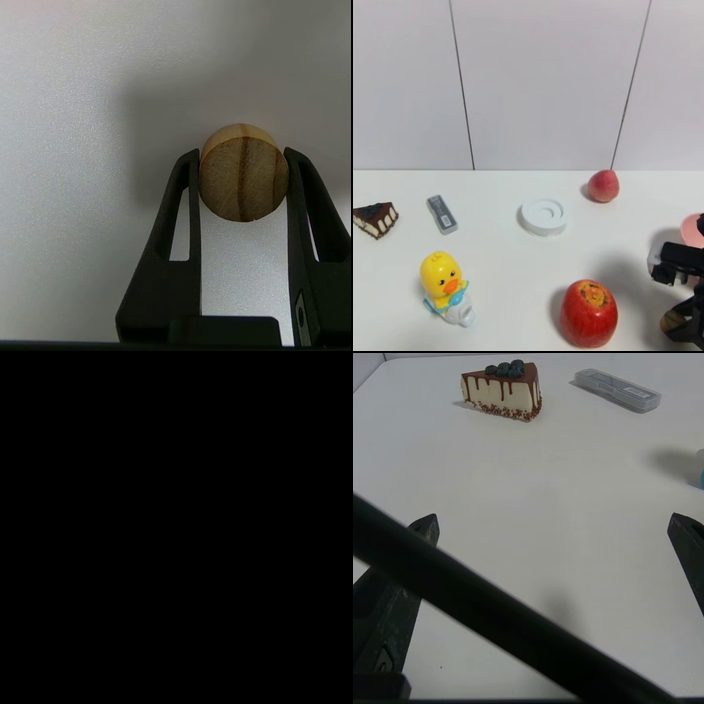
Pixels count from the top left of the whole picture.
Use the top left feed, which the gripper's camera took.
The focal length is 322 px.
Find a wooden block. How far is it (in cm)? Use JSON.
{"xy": [243, 178], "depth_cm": 10.7}
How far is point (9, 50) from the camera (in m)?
0.115
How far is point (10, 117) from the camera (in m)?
0.123
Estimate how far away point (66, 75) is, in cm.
11.8
